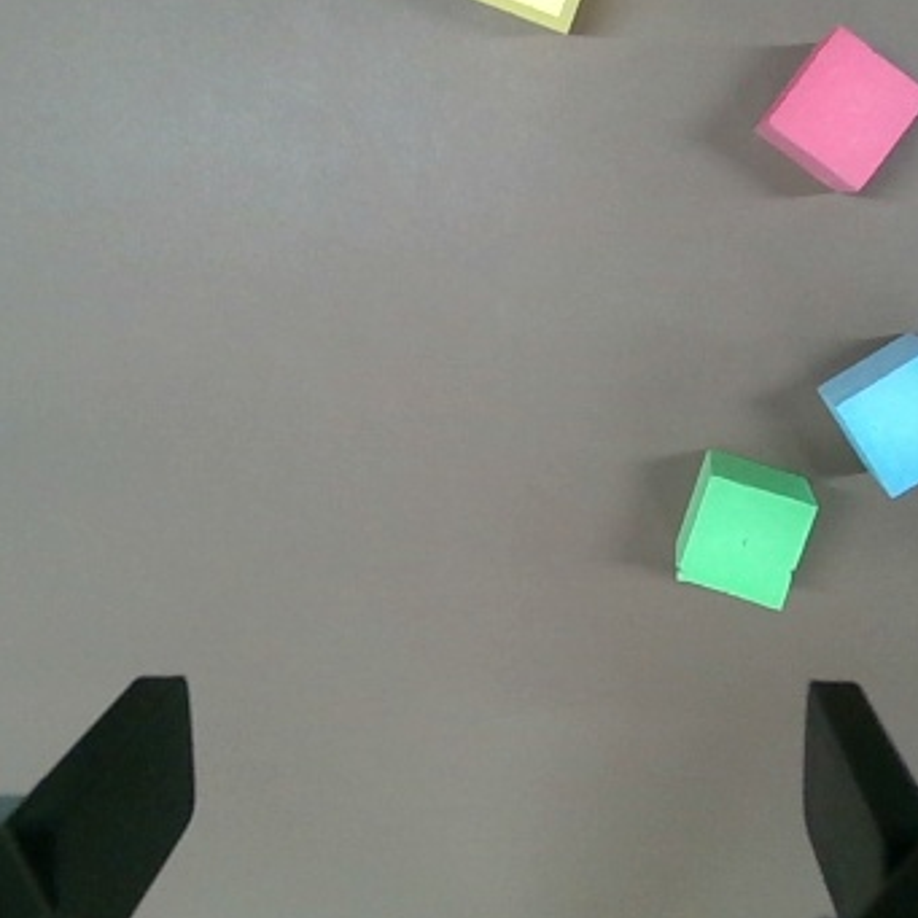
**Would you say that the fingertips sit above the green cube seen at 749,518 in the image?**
nope

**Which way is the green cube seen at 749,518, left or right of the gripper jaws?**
right

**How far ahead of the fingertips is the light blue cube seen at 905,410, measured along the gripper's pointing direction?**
approximately 383 millimeters

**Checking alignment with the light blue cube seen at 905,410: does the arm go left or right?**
right

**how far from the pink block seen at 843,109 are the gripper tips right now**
approximately 435 millimeters

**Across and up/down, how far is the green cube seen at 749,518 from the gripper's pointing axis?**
right: 109 millimeters; down: 63 millimeters

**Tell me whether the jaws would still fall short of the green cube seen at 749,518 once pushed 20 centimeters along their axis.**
yep

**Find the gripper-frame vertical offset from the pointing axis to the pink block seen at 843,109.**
up: 151 millimeters

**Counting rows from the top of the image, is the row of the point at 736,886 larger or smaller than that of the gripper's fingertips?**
larger

